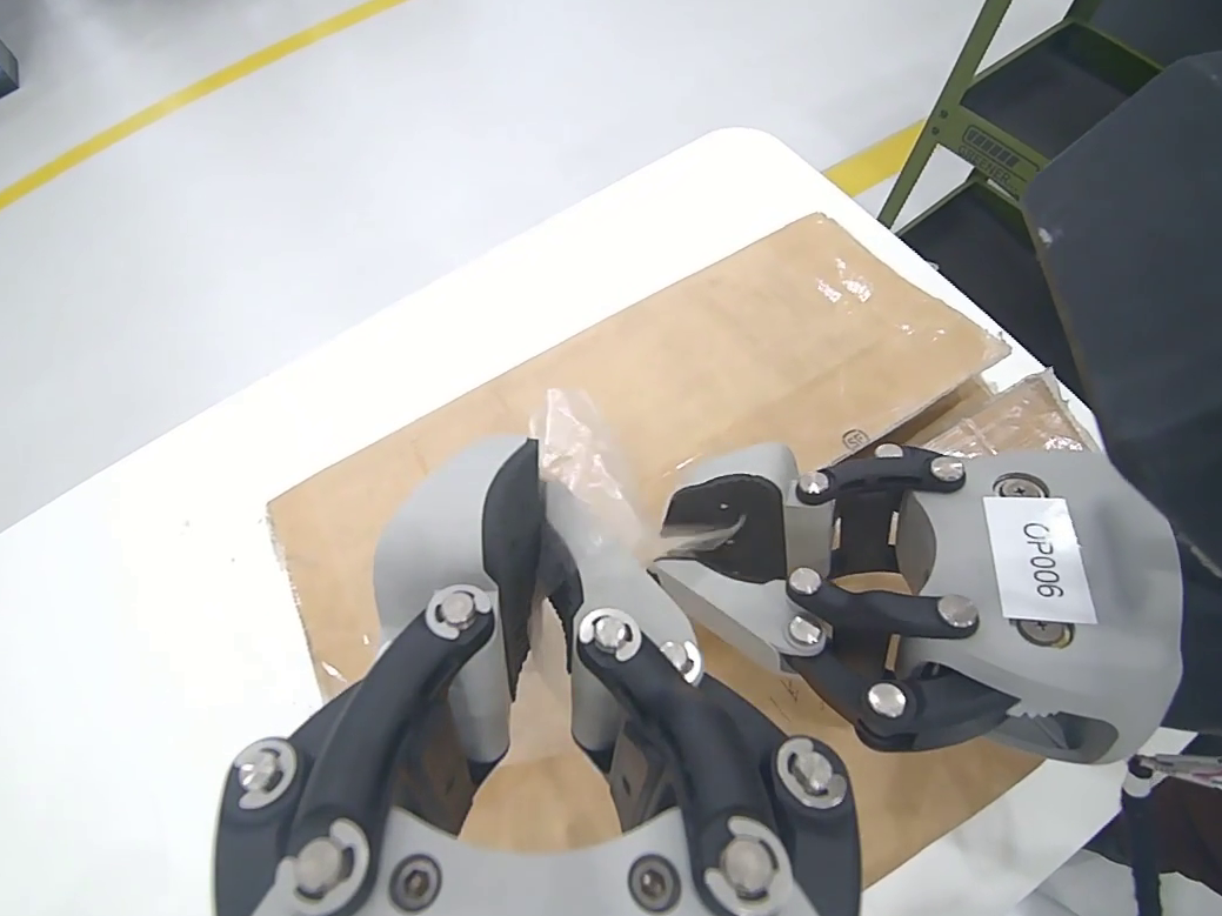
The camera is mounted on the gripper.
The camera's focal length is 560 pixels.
Q1. Is the white sticker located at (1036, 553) down or up from the brown cardboard box located at (801, 341), going by the image?
A1. down

Q2. Looking at the brown cardboard box located at (801, 341), would the white sticker have to come closer to the camera or go farther from it to end up there?
A2. farther

Q3. Is it left or right that the white sticker needs to move in order to be horizontally centred in the image?
A3. left

Q4. Does the white sticker measure narrower than 1.7 inches? Yes or no?
A4. Yes.

